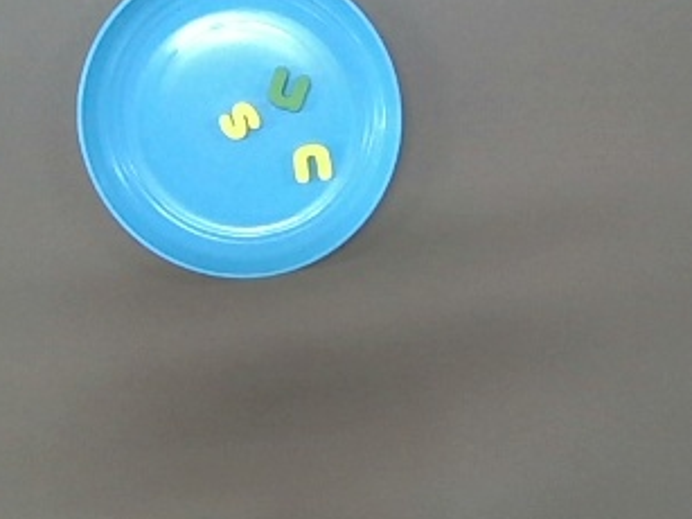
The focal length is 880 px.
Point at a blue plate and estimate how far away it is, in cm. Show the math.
Location: (242, 86)
Edge pixels: (80, 116), (400, 116)
Size in the image = 400 − 80 = 320 px
True size ≈ 19.5 cm
Depth = focal length × true size ÷ size in the image = 880 × 19.5 ÷ 320 = 53.6 cm
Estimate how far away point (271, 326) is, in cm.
58.4
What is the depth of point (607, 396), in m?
0.60
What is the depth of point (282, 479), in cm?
60.6
